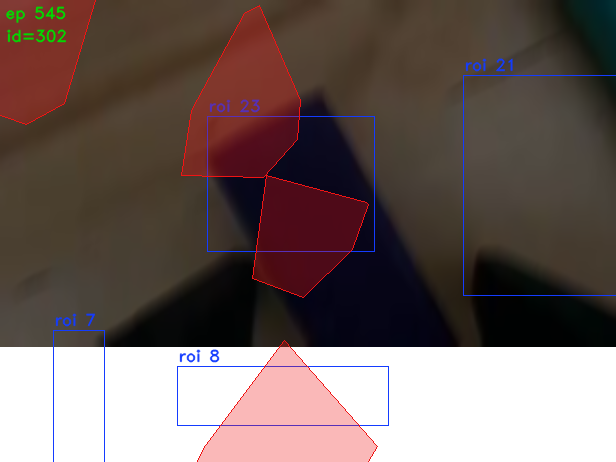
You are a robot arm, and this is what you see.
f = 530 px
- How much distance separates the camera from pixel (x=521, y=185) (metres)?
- Around 0.104 metres
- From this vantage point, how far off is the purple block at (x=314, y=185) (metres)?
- Around 0.092 metres
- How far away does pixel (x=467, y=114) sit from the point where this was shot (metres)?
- Around 0.105 metres
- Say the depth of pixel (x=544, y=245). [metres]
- Around 0.104 metres
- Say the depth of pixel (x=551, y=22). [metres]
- Around 0.105 metres
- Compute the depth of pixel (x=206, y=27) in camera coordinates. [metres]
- Around 0.108 metres
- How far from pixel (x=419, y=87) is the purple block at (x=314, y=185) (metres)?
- Around 0.031 metres
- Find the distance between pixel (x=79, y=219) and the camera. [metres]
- Around 0.108 metres
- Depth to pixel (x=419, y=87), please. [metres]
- Around 0.106 metres
